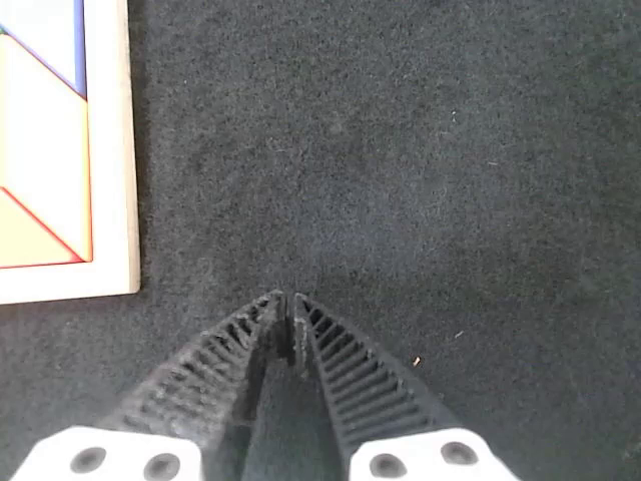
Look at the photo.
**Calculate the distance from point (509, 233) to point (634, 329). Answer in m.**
0.047 m.

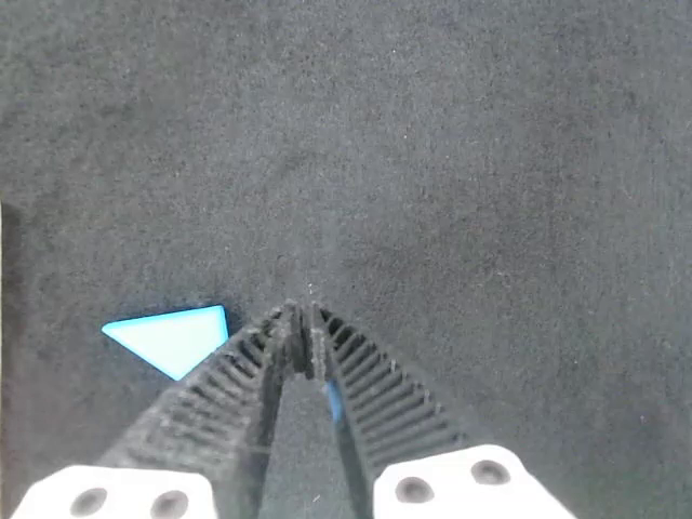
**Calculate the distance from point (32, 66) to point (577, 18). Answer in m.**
0.180 m.

